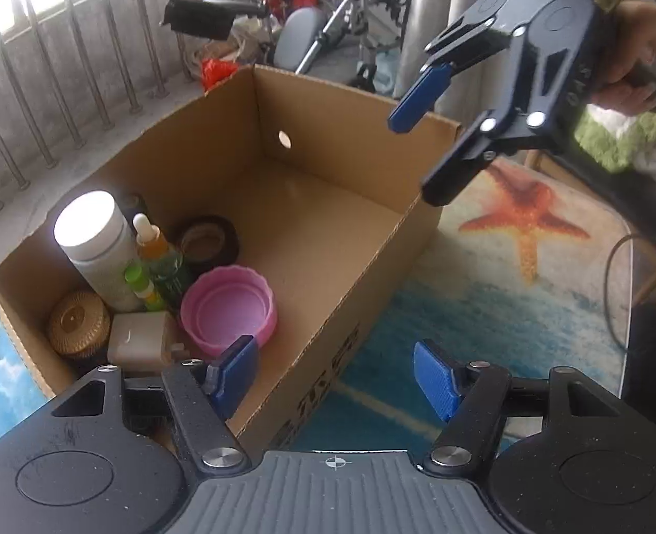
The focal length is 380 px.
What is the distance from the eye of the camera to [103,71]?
1200 mm

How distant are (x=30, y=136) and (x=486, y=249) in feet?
5.219

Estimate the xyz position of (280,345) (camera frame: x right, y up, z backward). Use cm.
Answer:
(-3.5, -5.7, -27.9)

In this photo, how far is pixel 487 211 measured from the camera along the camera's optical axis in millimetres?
344

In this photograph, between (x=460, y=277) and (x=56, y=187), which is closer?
(x=460, y=277)

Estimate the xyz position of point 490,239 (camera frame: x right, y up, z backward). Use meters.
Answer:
(0.145, 0.024, -0.324)

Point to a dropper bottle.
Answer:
(153, 245)

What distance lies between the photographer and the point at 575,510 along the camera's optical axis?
0.135ft

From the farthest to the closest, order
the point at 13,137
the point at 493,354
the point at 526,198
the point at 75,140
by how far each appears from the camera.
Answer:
the point at 75,140
the point at 13,137
the point at 526,198
the point at 493,354

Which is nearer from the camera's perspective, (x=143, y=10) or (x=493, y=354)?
(x=493, y=354)

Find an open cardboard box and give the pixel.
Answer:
[316,157]

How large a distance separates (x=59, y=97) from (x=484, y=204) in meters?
1.527

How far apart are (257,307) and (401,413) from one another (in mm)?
130

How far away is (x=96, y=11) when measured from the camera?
3.297ft

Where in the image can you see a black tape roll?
(206, 240)

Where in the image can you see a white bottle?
[94,240]

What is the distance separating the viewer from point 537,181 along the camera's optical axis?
372 mm

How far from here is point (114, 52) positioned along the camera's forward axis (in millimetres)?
1181

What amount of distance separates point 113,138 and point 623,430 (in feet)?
5.043

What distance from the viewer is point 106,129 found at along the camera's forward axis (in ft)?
4.139

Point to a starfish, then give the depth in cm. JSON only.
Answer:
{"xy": [527, 219], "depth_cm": 33.9}

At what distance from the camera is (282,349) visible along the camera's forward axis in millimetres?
278

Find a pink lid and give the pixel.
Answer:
(228,309)
